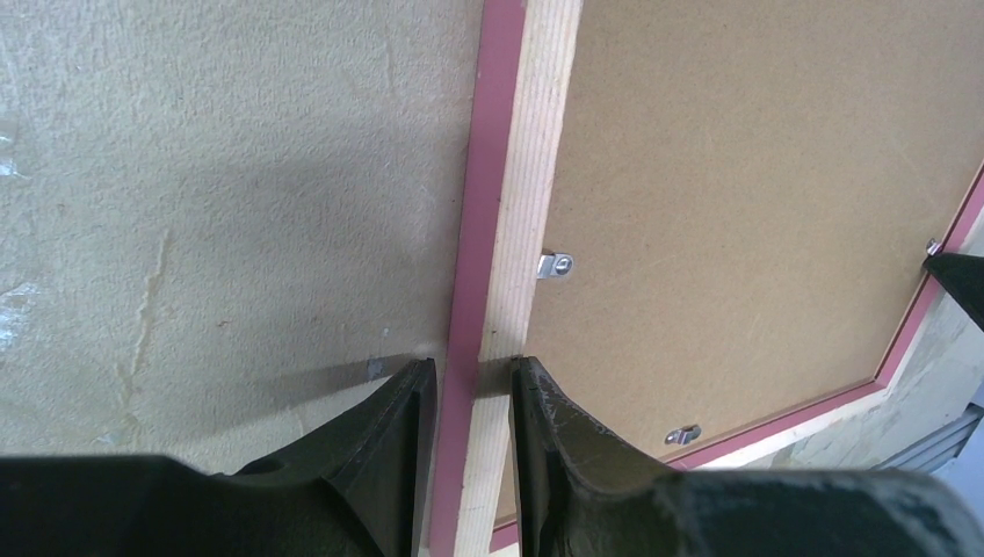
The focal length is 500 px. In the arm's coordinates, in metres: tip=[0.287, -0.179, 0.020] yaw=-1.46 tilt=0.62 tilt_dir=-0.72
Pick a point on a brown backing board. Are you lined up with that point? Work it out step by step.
Brown backing board: pixel (773, 138)
Spot straight below the gripper: (473, 367)
Offset right in the image ≈ 0.130 m
Offset up in the image ≈ 0.057 m
Image right, in the arm's axes = (cos(yaw), sin(yaw)) = (cos(-1.46), sin(-1.46)) = (0.111, -0.994)
Image up, in the arm's axes = (-sin(yaw), cos(yaw)) = (0.994, 0.111)
Move = offset right * image right + offset up * image up = 0.130 * (0.111, -0.994) + 0.057 * (0.994, 0.111) = (0.071, -0.123) m
New position = tip + move = (0.287, -0.179) + (0.071, -0.123) = (0.358, -0.302) m
Distance to move = sqrt(0.071^2 + (-0.123)^2) = 0.142 m
Lined up (within 0.02 m)? 0.142 >= 0.02, so no
